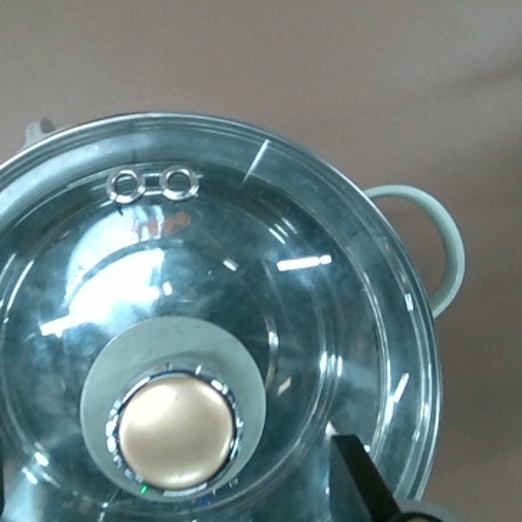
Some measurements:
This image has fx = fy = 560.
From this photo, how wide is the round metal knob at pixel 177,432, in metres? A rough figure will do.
Approximately 0.04 metres.
